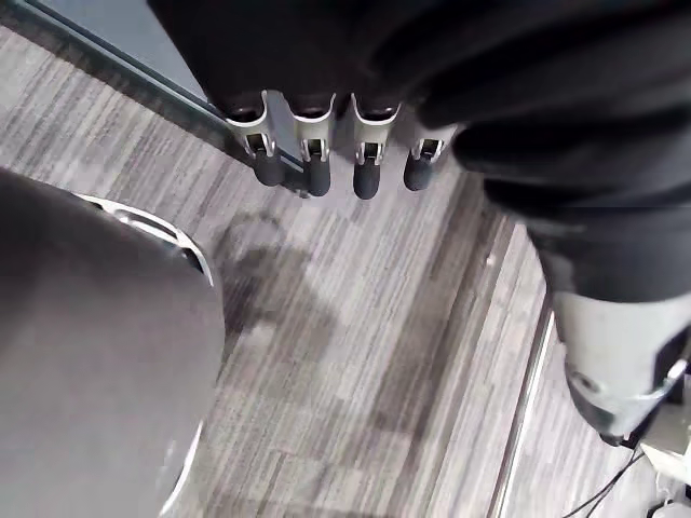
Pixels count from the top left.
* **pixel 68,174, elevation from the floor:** 0.0cm
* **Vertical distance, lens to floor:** 59.7cm
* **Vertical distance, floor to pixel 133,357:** 42.9cm
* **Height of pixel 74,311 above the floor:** 45.3cm
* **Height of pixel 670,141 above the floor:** 56.9cm
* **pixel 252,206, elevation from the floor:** 0.0cm
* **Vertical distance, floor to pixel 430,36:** 55.1cm
